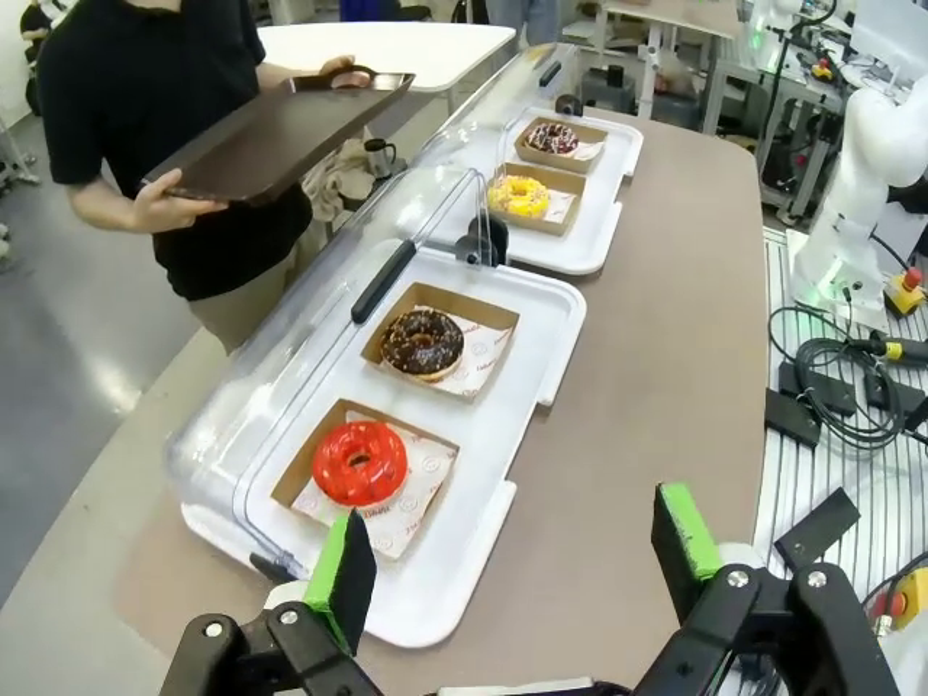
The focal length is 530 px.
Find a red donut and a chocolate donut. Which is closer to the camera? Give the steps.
Red donut: pixel (358, 463), depth ≈ 49.2 cm
Chocolate donut: pixel (424, 341), depth ≈ 58.7 cm
Compare the depths: 49.2 < 58.7
Answer: red donut
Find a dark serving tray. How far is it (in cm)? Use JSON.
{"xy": [255, 152], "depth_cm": 64.4}
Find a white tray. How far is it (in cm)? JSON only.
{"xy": [424, 590], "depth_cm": 43.5}
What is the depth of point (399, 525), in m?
0.47
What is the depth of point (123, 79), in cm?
56.7
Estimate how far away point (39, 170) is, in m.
2.90
